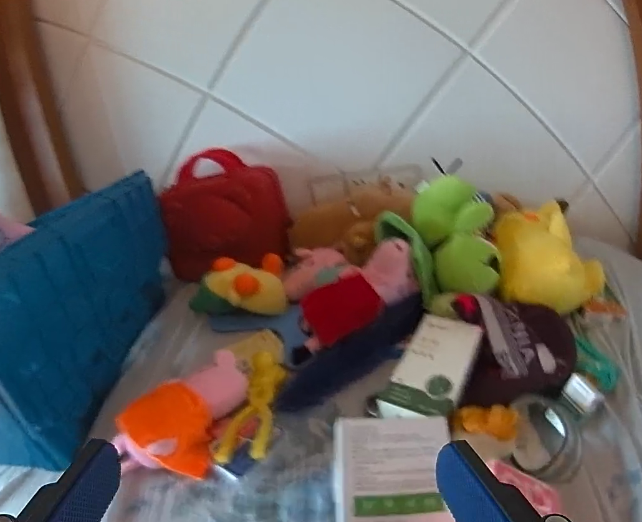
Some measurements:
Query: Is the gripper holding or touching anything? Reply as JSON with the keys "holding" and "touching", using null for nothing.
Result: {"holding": null, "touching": null}
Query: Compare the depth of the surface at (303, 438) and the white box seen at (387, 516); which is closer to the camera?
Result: The white box seen at (387, 516)
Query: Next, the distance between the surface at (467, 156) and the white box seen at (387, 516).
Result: 777 mm
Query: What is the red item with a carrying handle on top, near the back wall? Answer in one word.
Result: Bag
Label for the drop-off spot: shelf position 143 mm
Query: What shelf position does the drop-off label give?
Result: The label gives a shelf position of 143 mm.
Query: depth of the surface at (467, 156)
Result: 825 mm
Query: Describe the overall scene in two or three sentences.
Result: A jumble of colorful soft toys and small items is piled on a light surface in front of a white wall with diagonal lines. Pink, green, yellow and brown plush toys sit among pale boxes, with a blue woven-looking container on the left. The two tips of a gripper show at the bottom of the view.
